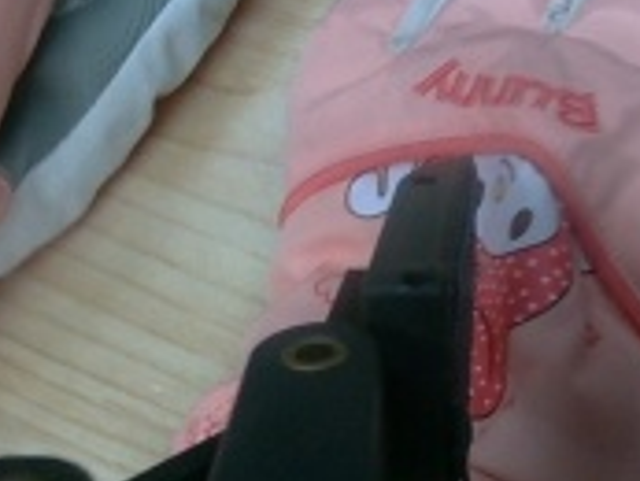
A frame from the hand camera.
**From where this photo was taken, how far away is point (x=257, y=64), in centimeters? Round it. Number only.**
19

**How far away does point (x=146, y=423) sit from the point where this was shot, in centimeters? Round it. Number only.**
17

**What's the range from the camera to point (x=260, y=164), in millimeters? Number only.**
184

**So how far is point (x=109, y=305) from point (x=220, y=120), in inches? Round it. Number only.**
2

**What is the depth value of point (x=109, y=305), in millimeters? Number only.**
180

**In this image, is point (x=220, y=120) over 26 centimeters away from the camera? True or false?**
false

